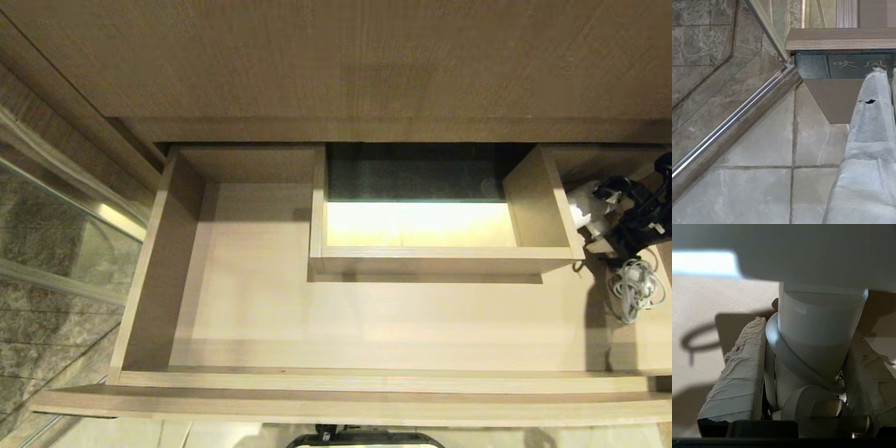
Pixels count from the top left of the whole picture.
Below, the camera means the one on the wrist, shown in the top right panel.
### Report the depth value at the black label at (839, 64). I need it in cm. Answer in JSON.
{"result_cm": 21.5}

### Which would the camera see as farther away: the point at (755, 45) or the point at (879, 48)? Answer in JSON.
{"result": "point at (755, 45)"}

### What distance separates the point at (800, 9) from the camera? I need it in cm. Answer in JSON.
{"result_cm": 67.3}

